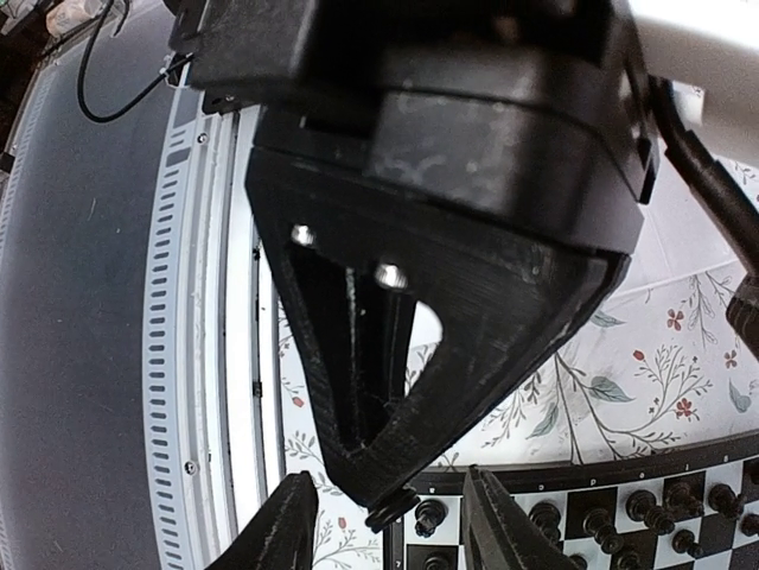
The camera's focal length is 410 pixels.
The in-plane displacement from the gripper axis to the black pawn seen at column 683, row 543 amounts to 18 cm to the right and 12 cm down.
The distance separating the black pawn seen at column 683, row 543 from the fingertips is 22 cm.
